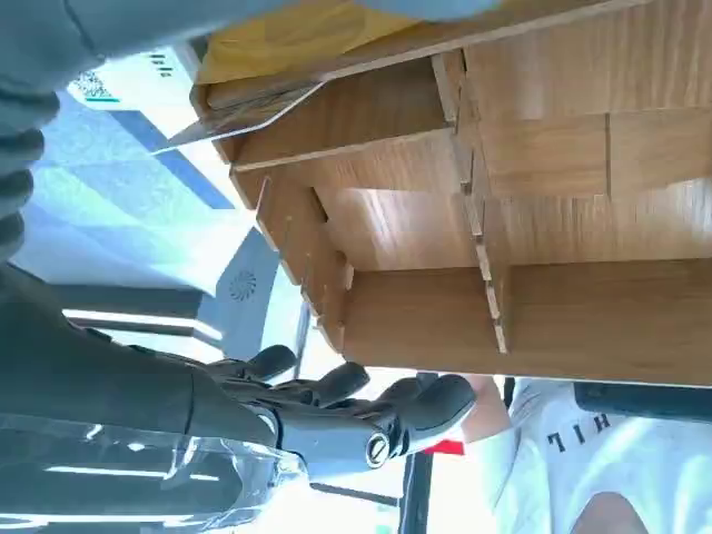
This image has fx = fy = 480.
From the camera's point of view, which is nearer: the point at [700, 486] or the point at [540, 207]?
the point at [540, 207]
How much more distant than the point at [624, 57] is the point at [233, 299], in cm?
roughly 122 centimetres
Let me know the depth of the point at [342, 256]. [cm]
roughly 32 centimetres
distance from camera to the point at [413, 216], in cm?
roughly 28 centimetres
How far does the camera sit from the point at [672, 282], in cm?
roughly 25 centimetres
